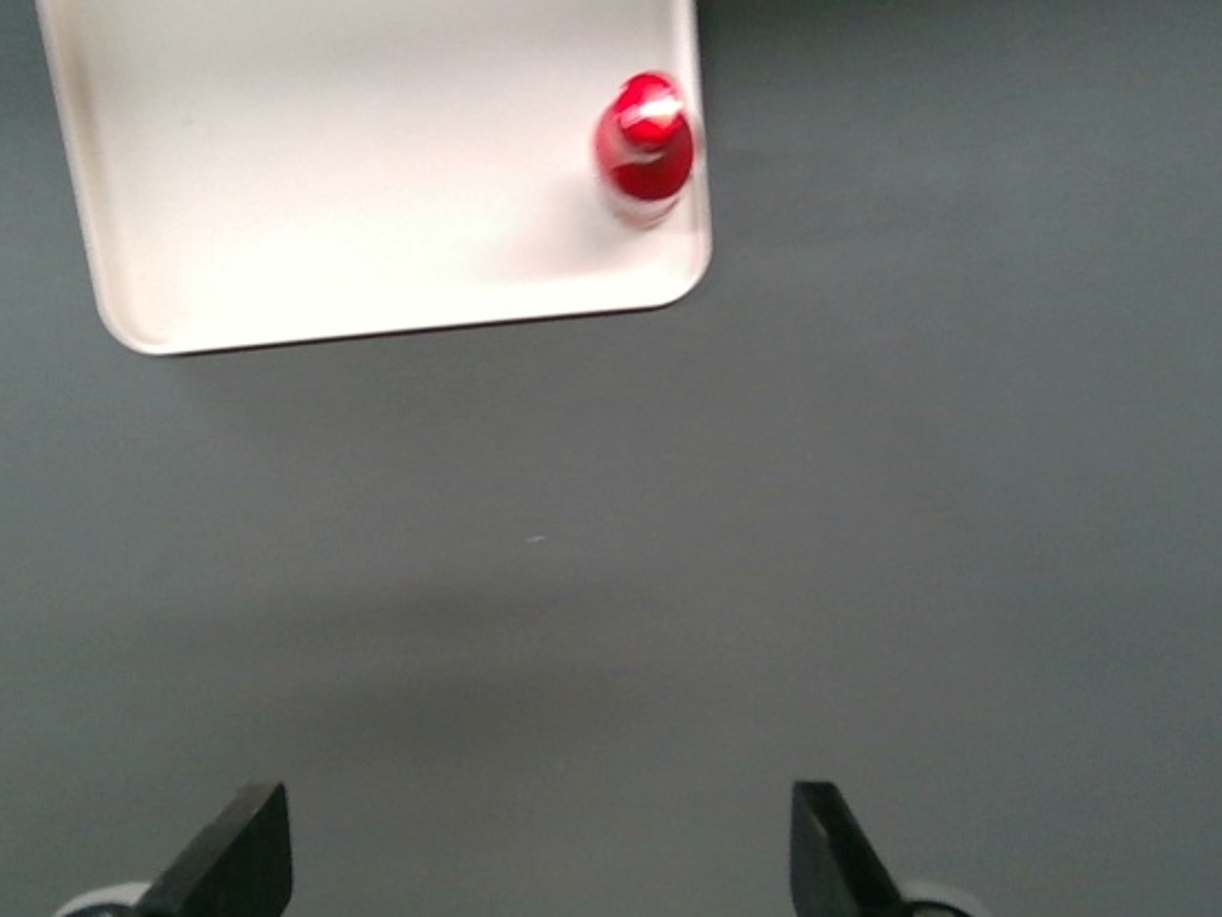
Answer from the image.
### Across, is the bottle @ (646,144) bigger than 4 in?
No.

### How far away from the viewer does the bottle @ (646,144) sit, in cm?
The camera is 42.4 cm from the bottle @ (646,144).

